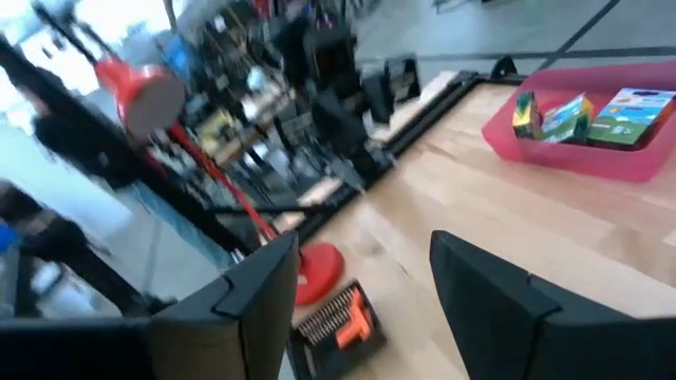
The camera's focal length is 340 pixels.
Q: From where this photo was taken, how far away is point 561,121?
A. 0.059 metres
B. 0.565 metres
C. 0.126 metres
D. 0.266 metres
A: B.
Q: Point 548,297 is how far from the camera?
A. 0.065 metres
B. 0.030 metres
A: A.
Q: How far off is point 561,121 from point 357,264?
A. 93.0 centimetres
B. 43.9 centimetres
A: B.
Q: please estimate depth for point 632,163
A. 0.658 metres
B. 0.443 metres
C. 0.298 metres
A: B.
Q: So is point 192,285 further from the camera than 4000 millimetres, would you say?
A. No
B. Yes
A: A.
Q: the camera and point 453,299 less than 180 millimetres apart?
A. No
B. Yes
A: B.
